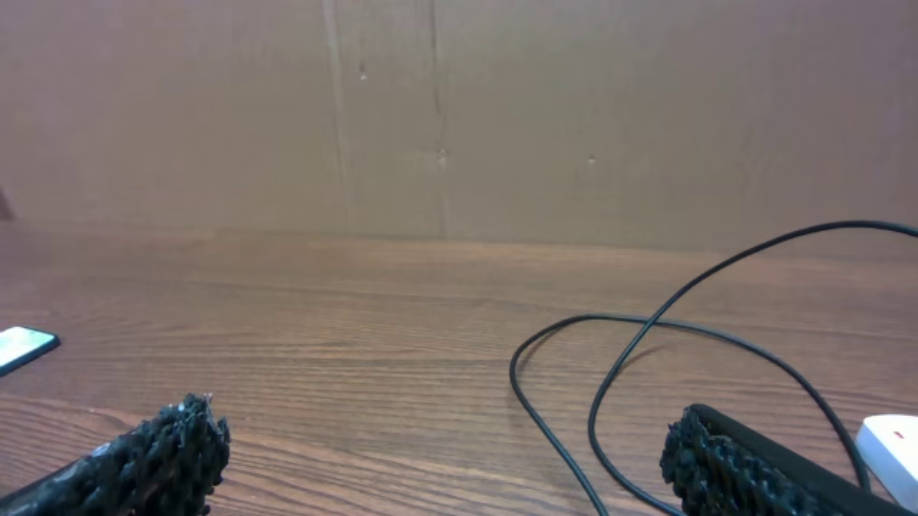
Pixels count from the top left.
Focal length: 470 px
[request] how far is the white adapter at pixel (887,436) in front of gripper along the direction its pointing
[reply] 14.1 cm
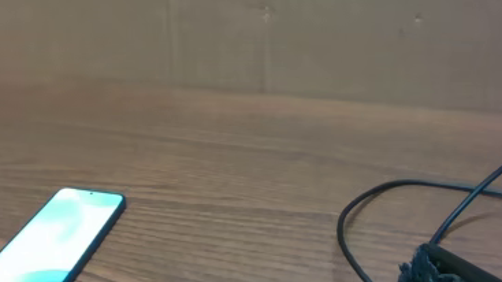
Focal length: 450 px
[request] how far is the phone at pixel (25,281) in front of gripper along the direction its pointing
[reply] 17.9 cm
